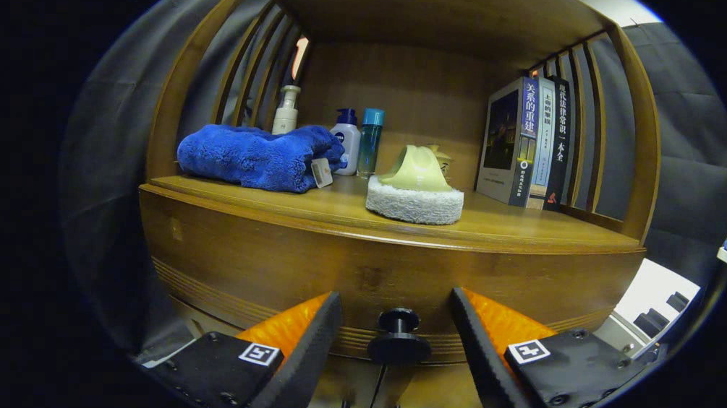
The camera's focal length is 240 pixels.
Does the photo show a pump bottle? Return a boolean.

true

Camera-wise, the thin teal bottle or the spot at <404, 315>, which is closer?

the spot at <404, 315>

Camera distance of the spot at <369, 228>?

about 5.8 inches

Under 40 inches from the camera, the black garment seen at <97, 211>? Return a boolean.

no black garment in this image

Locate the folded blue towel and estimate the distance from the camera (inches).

<254, 157>, 7.8 inches

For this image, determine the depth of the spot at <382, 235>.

about 5.5 inches

